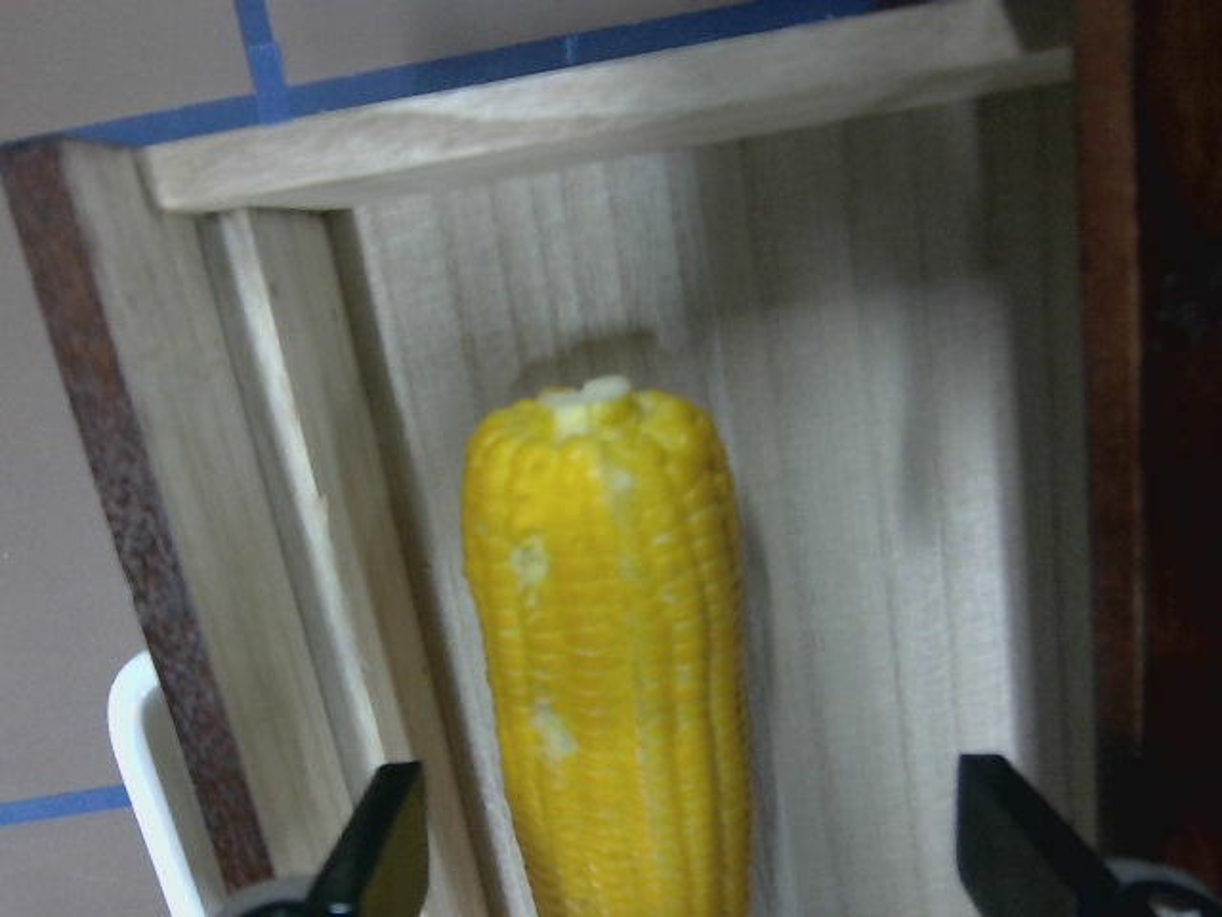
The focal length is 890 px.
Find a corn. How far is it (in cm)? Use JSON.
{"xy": [600, 526], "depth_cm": 14.2}
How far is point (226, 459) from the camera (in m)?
0.14
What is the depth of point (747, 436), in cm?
19.8
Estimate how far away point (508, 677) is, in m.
0.15
